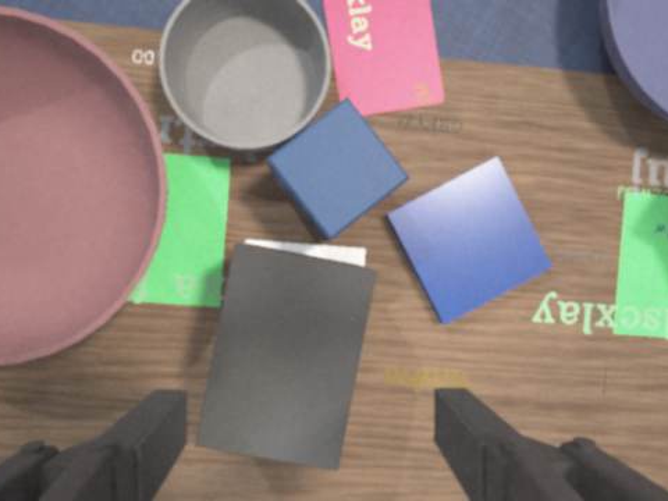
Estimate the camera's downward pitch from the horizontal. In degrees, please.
roughly 85 degrees
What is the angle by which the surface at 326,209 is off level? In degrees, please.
roughly 0 degrees
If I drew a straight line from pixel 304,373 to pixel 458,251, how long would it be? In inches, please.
roughly 4.1 in
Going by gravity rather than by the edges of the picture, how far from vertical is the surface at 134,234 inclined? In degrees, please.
roughly 52 degrees
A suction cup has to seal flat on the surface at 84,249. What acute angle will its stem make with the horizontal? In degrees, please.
roughly 89 degrees
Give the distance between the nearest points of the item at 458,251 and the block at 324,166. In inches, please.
roughly 0.3 in
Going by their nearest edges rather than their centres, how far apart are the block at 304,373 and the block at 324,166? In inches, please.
roughly 0.3 in
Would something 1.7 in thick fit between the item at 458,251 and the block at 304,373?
no
